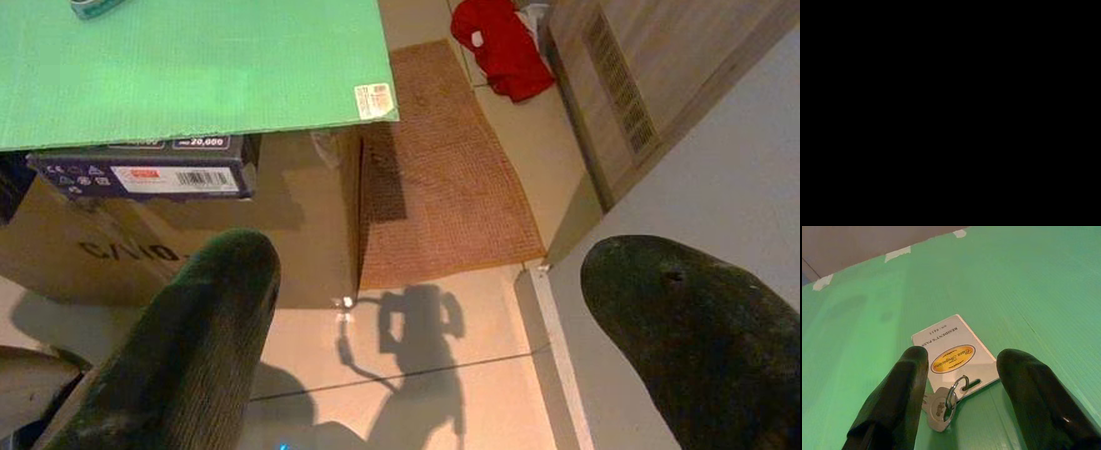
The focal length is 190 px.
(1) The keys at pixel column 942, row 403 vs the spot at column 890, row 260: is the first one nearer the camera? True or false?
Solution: true
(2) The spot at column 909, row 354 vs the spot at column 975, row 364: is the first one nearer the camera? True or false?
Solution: true
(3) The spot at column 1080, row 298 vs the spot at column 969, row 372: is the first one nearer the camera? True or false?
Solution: false
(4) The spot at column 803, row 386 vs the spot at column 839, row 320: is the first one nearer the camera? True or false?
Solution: true
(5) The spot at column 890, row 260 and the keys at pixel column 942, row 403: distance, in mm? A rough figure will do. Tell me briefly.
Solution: Close to 319 millimetres.
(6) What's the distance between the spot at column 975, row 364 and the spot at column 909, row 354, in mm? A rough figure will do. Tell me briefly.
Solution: Close to 70 millimetres.
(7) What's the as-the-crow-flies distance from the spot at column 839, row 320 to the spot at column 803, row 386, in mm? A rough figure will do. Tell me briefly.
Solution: Roughly 105 millimetres in a straight line.
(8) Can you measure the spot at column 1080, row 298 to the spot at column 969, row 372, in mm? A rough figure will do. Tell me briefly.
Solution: It's about 137 millimetres.
